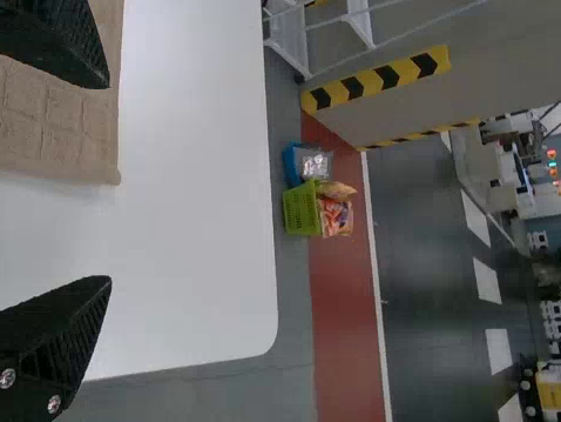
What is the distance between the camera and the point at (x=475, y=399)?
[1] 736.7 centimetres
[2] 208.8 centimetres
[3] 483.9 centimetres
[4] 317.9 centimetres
[3]
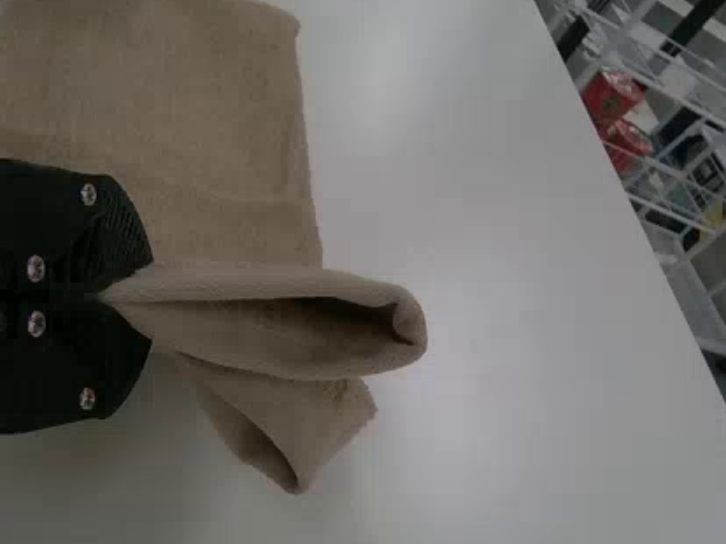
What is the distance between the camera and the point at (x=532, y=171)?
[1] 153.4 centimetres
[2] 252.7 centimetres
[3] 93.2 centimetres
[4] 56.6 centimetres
[4]
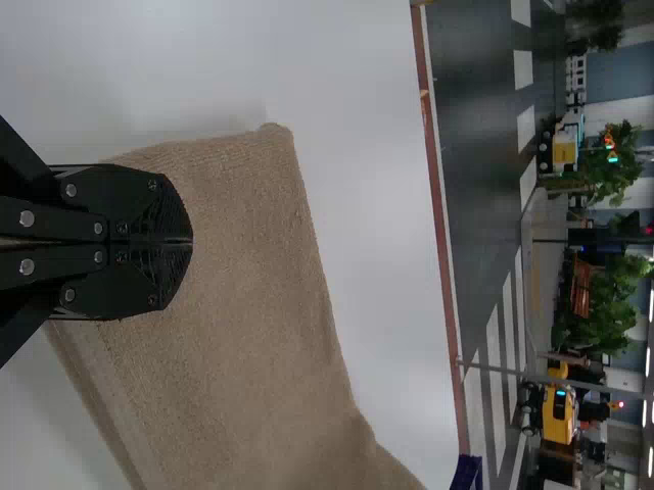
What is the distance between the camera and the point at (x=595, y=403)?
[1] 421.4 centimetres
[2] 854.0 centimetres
[2]
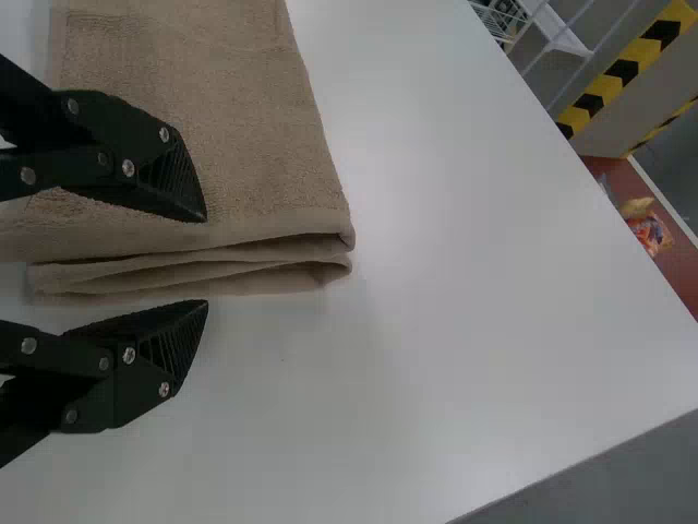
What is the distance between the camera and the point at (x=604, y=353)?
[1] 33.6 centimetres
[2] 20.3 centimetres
[1]
